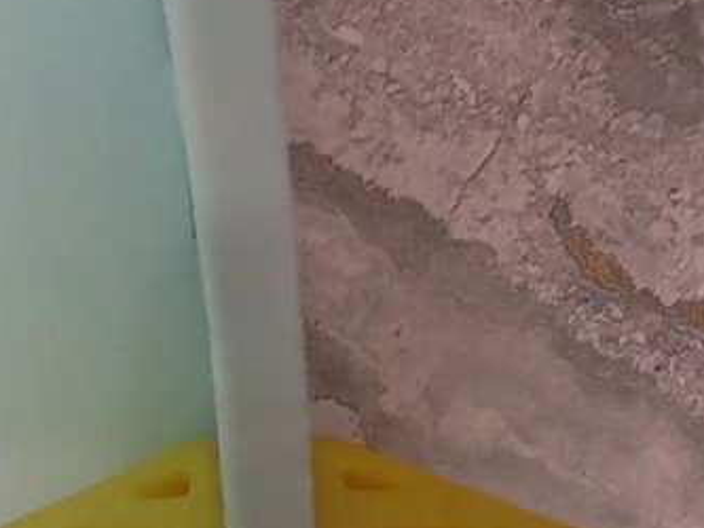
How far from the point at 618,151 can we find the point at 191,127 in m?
0.07

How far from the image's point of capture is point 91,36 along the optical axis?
0.09 metres

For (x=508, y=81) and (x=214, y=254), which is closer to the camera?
(x=214, y=254)

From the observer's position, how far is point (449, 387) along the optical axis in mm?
105

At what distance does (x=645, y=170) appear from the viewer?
0.10 metres

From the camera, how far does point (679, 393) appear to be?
112 mm

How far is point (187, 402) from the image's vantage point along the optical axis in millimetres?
95

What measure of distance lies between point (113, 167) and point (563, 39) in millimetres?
55

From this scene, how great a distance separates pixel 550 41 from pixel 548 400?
0.04m

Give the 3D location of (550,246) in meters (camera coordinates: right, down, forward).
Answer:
(0.024, -0.002, 0.105)

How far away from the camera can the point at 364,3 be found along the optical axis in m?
0.09

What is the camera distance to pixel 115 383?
0.09m

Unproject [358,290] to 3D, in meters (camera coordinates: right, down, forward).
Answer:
(0.001, 0.003, 0.100)

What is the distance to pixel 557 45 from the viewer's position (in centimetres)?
10.0

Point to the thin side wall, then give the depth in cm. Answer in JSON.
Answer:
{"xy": [223, 193], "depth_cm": 5.1}

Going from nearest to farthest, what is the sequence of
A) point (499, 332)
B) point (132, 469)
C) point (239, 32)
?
point (239, 32)
point (132, 469)
point (499, 332)

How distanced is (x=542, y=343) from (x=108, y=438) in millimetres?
54
